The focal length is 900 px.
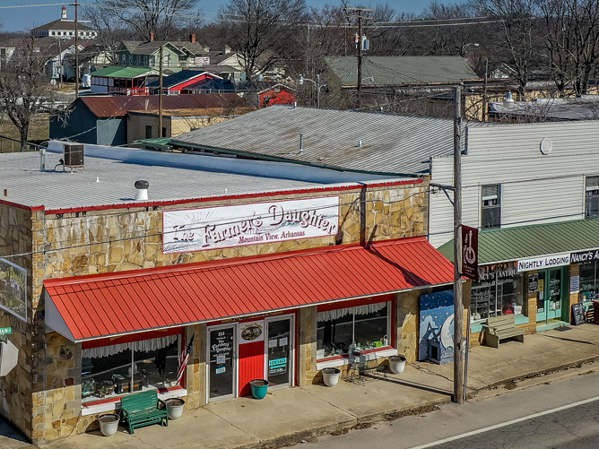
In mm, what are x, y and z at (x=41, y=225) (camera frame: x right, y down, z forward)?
(-5206, 19, 17747)

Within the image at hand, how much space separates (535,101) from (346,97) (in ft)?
65.0

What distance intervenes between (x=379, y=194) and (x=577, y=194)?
8422 millimetres

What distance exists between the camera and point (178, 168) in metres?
30.4

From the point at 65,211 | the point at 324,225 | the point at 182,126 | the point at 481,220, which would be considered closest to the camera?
the point at 65,211

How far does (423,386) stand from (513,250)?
16.9 ft

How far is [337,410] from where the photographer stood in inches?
816

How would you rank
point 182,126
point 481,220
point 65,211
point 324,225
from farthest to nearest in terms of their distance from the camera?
point 182,126, point 481,220, point 324,225, point 65,211

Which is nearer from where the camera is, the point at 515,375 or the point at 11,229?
the point at 11,229

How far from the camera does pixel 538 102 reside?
56.7m

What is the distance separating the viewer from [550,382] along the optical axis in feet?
78.0

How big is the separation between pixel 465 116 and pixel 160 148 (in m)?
26.9

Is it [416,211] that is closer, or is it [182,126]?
[416,211]

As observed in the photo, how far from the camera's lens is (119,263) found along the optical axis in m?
19.1

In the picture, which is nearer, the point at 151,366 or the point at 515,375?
the point at 151,366

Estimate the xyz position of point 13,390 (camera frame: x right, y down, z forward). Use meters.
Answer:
(-6.09, 3.55, 18.71)

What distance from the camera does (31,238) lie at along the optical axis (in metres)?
17.6

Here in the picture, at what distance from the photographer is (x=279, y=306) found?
1975cm

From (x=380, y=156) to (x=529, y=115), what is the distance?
26.2 metres

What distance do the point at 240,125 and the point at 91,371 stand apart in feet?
61.7

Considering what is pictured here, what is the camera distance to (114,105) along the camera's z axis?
5477 cm

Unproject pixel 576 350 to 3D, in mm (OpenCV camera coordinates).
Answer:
(7721, 3553, 26149)

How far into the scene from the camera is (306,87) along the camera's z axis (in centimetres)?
7166
